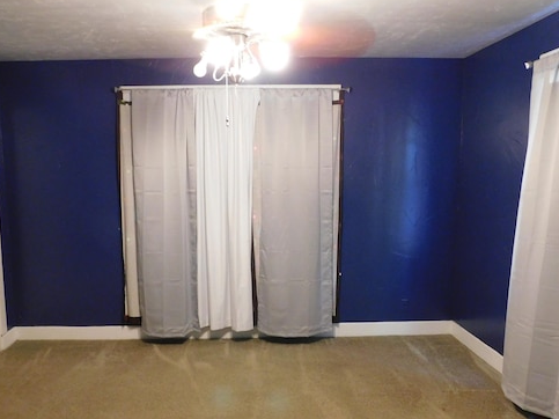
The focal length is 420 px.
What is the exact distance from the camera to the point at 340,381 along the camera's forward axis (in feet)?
10.0

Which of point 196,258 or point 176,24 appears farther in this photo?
point 196,258

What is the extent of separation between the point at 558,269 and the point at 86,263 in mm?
3583

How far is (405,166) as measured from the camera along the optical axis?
12.7 ft

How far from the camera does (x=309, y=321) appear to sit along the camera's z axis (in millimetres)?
3717

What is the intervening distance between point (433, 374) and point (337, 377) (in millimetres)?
739

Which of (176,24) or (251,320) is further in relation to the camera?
(251,320)

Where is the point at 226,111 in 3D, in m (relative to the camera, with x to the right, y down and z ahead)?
(-0.46, -0.83, 3.60)

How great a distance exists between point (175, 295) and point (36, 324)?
1.39 m

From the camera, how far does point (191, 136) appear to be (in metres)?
3.56

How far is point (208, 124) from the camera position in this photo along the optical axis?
11.8 ft

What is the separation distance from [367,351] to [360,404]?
2.96ft

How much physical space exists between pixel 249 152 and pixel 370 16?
142cm

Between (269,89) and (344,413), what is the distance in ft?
8.44

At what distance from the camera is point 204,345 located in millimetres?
3657

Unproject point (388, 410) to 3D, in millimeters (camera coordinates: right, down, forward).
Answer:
(701, 1302, 2682)

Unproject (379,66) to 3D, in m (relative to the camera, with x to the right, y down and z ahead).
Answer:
(0.86, -1.24, 3.81)

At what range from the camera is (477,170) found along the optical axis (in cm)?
362

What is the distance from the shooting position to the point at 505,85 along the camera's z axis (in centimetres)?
328

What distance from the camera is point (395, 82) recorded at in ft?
12.6

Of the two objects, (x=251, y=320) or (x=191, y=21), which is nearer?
(x=191, y=21)
